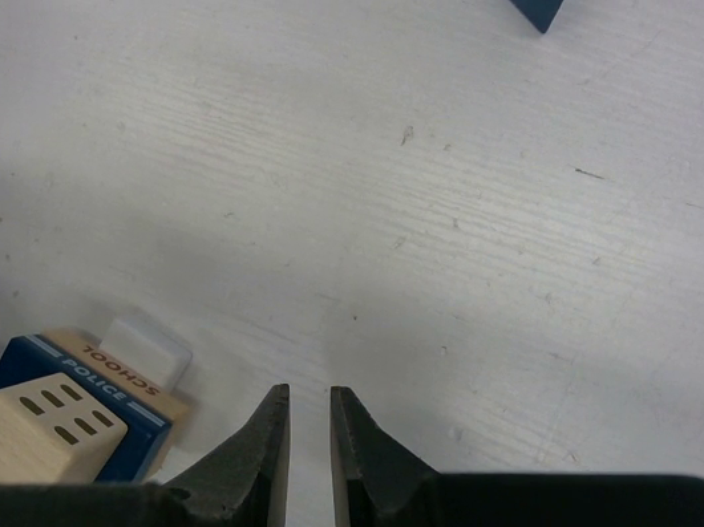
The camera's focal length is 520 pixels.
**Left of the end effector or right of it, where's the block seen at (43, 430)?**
left

